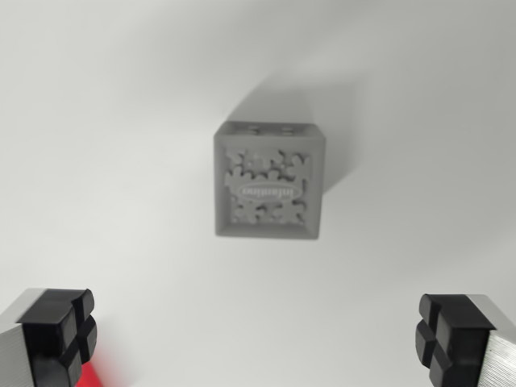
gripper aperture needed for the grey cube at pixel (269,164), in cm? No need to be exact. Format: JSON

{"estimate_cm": 5}

